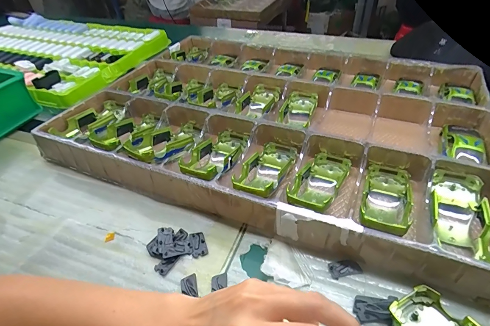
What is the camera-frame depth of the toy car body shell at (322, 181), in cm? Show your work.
Opposite edges: (332, 154), (302, 207)
Actual size parallel to the image plane ~ 7.9 cm
Size in pixels = sqrt((332 - 302)**2 + (207 - 154)**2) = 61 px
Focal length ~ 280 px
Depth = focal length * actual size / size in pixels = 280 * 7.9 / 61 = 36.3 cm
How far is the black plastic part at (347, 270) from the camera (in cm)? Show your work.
Opposite edges: (329, 272), (359, 264)
Actual size parallel to the image plane ~ 3.3 cm
Size in pixels = sqrt((359 - 329)**2 + (272 - 264)**2) = 31 px
Depth = focal length * actual size / size in pixels = 280 * 3.3 / 31 = 29.8 cm
